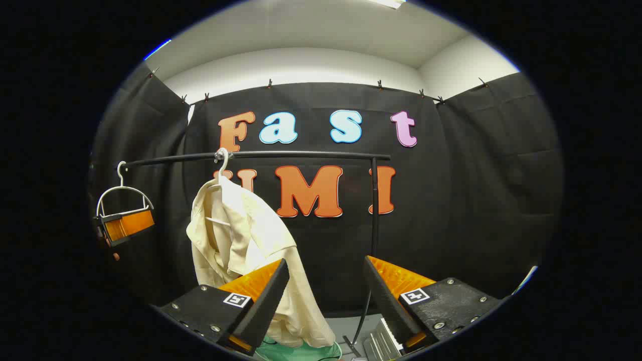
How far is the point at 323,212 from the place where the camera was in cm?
92.3

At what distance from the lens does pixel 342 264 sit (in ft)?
3.090

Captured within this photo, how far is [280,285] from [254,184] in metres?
0.915

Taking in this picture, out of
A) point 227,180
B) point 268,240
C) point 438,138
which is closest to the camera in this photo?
point 268,240

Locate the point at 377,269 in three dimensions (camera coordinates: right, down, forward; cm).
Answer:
(4.6, 8.1, 11.0)

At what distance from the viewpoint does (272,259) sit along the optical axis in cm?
22.2

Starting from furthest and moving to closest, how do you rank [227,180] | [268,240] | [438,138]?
[438,138] > [227,180] > [268,240]

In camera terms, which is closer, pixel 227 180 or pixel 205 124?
pixel 227 180

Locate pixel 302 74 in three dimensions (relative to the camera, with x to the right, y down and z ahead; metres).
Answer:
(-0.168, -1.038, 1.023)

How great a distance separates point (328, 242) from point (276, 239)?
0.768 meters

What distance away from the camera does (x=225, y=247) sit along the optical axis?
0.360 metres

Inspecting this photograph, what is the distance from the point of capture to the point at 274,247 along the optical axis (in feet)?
0.773

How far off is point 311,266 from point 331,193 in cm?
58.0

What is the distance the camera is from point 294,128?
952 mm

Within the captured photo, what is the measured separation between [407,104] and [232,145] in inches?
52.09

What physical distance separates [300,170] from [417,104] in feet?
3.570

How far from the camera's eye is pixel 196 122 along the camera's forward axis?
3.074 ft

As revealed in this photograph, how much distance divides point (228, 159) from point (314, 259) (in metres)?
0.886

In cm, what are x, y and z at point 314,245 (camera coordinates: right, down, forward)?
(-4.8, 43.6, 93.9)

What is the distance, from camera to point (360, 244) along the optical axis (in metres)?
0.938

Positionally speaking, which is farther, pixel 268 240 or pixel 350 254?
pixel 350 254

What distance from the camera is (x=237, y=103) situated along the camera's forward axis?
0.955 metres

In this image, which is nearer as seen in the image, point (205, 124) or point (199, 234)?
point (199, 234)
